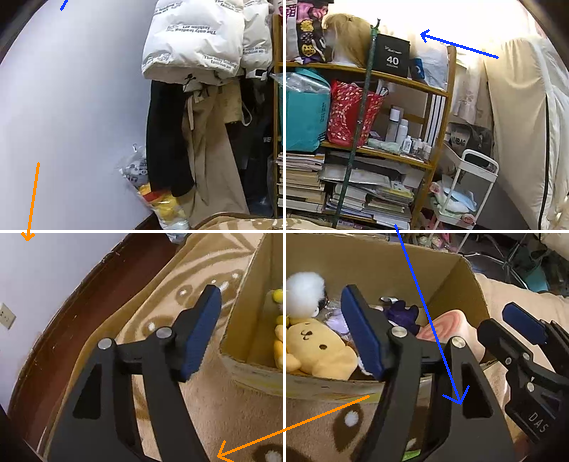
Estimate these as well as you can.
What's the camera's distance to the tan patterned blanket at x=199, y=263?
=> 35.0 cm
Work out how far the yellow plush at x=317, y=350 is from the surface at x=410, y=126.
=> 108.4 cm
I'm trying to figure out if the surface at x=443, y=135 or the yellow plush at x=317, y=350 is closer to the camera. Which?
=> the yellow plush at x=317, y=350
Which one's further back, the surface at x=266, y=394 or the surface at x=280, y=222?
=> the surface at x=280, y=222
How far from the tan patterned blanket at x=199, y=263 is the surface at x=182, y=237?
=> 71.6 cm
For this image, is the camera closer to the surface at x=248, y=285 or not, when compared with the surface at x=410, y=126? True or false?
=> true
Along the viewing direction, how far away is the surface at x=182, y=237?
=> 98.2 cm
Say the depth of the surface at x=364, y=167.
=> 88.3 cm
